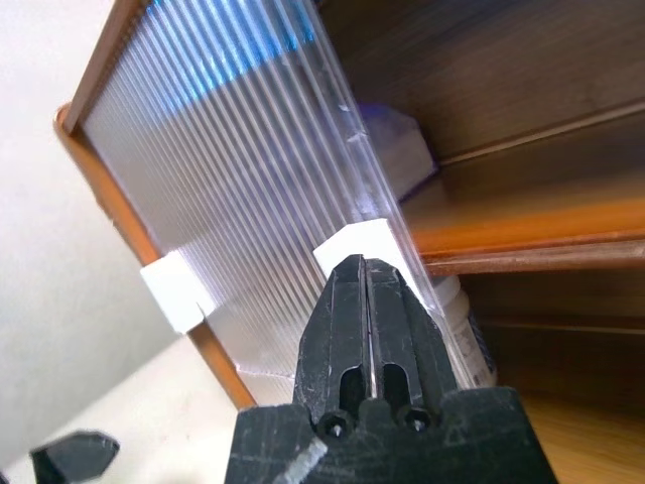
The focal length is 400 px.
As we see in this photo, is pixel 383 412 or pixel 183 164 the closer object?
pixel 383 412

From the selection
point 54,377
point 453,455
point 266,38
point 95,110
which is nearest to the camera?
point 453,455

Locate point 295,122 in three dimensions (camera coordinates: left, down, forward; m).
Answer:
(0.008, -0.040, 0.136)

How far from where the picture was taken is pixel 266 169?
165 millimetres

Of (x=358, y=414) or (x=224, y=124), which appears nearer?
(x=358, y=414)

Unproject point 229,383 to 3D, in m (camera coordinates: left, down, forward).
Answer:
(0.071, 0.114, 0.315)

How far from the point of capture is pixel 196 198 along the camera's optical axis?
213 millimetres

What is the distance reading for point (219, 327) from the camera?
276 mm

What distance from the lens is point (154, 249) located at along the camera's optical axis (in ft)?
0.977

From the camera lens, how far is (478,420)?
60mm

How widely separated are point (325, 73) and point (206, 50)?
0.222 ft

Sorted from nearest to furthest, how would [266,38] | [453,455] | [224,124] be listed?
[453,455], [266,38], [224,124]

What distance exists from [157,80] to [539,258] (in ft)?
0.601

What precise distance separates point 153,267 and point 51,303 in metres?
0.538

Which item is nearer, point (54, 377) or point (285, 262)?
point (285, 262)

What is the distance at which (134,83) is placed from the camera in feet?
0.681

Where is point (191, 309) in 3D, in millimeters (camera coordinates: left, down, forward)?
(88, 48, 277)

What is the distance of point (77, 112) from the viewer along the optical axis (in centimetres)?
25.9

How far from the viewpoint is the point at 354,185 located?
0.415 ft

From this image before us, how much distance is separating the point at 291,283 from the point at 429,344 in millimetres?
116

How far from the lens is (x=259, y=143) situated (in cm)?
16.1

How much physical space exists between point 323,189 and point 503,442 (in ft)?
0.319

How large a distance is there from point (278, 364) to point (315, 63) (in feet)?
0.590
